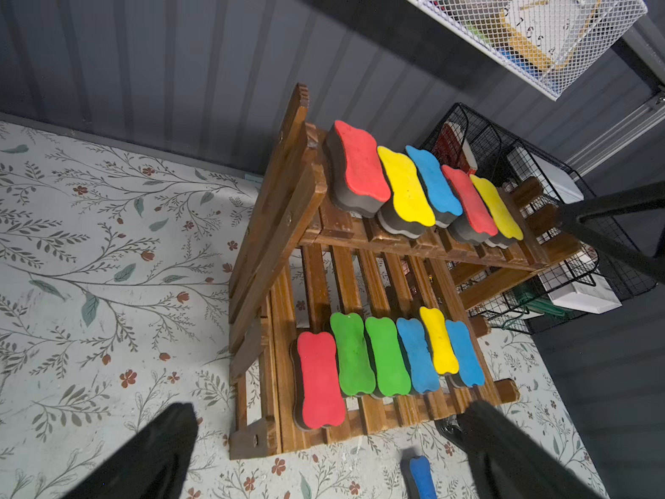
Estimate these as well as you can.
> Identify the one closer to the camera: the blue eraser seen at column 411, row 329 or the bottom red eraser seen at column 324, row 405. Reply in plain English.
The nearer one is the bottom red eraser.
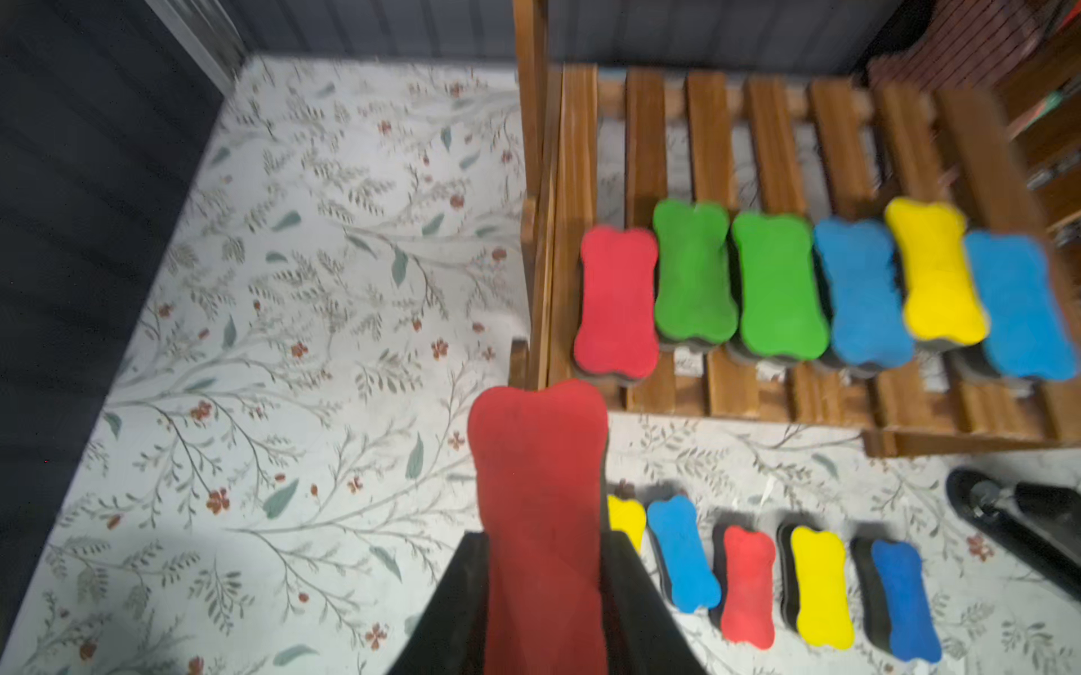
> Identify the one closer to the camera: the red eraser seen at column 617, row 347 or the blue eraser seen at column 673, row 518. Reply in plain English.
The nearer one is the red eraser.
